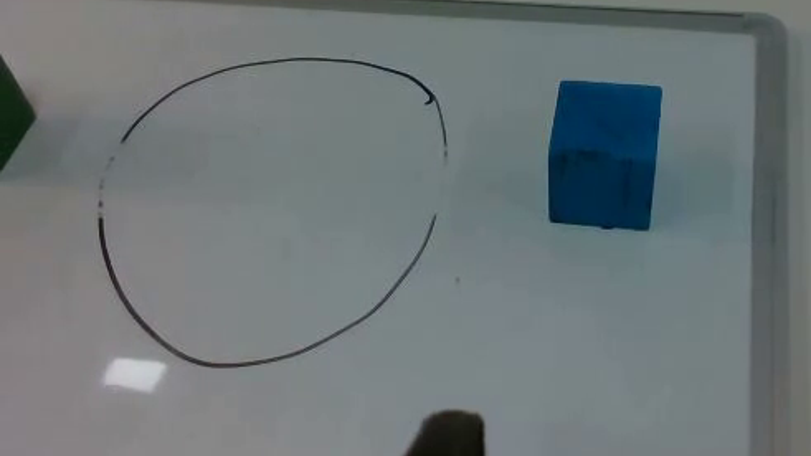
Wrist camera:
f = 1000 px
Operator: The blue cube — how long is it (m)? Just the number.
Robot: 0.067
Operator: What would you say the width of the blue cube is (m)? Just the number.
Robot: 0.047
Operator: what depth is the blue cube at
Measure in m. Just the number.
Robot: 0.450
